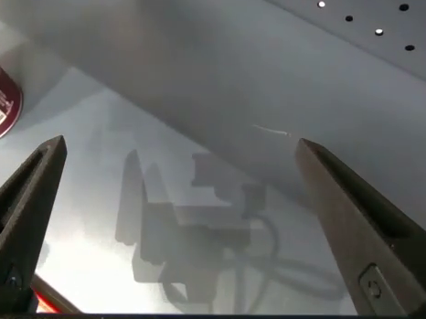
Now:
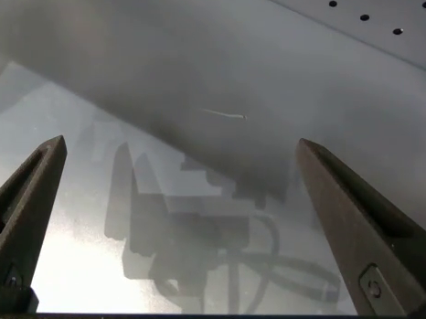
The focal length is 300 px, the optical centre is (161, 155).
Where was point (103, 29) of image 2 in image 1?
[160, 43]
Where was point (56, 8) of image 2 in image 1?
[116, 20]
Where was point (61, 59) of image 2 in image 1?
[119, 68]
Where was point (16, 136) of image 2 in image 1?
[72, 137]
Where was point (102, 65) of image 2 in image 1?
[157, 76]
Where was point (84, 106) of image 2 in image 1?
[137, 114]
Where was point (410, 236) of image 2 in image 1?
on the gripper
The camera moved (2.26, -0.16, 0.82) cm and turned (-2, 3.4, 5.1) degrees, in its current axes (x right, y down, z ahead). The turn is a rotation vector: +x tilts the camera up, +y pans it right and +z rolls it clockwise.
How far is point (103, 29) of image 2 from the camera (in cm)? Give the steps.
Match in image 1: (160, 43)
Lens distortion: small
Without the rotation = (160, 43) rotated by (2, -3.4, -5.1) degrees = (131, 32)
Parallax in x = 131 - 103 = 28 px
Pixels from centre = 131 - 161 = -30 px
Depth = (focal length * move right - pixels from centre * move ahead) / parallax = (300 * 2.26 - (-30) * 0.82) / 28 = (678 - (-24.6)) / 28 = 702.6 / 28 = 25.1 cm
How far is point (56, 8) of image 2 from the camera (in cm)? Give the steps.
Match in image 1: (116, 20)
Lens distortion: small
Without the rotation = (116, 20) rotated by (2, -3.4, -5.1) degrees = (84, 11)
Parallax in x = 84 - 56 = 28 px
Pixels from centre = 84 - 161 = -77 px
Depth = (focal length * move right - pixels from centre * move ahead) / parallax = (300 * 2.26 - (-77) * 0.82) / 28 = (678 - (-63.14)) / 28 = 741.14 / 28 = 26.5 cm
